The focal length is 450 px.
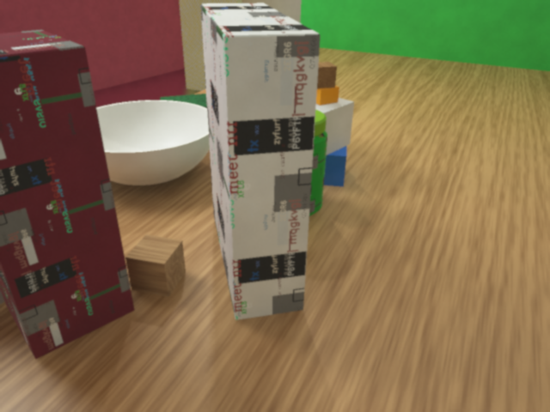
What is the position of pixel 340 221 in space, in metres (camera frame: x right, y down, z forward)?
(0.070, 0.016, 0.479)

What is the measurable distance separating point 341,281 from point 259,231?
0.380ft

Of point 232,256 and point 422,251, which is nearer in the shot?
point 232,256

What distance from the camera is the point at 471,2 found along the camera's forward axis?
1.095 metres

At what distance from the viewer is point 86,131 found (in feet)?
0.904

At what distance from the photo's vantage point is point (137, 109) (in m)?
0.621

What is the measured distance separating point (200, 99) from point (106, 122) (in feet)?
0.604

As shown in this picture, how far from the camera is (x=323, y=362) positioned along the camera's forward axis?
31.5cm

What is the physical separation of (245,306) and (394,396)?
0.122 meters

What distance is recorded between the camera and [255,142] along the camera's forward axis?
27.9 cm

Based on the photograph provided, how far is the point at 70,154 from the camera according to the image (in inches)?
10.81

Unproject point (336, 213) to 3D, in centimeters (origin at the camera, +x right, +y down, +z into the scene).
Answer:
(6.7, 0.8, 49.3)

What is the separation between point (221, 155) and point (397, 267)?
195 millimetres

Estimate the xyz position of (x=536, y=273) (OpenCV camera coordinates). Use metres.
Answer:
(0.236, 0.061, 0.406)

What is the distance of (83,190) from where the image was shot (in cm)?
28.9

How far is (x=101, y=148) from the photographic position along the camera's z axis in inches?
11.28

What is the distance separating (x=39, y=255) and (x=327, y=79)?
35.1 centimetres

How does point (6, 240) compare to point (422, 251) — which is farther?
point (422, 251)

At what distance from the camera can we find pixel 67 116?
0.265 metres

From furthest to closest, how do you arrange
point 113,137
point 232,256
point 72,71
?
1. point 113,137
2. point 232,256
3. point 72,71

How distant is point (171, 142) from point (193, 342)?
35.8 centimetres

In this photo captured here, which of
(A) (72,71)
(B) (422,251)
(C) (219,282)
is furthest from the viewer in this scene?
(B) (422,251)
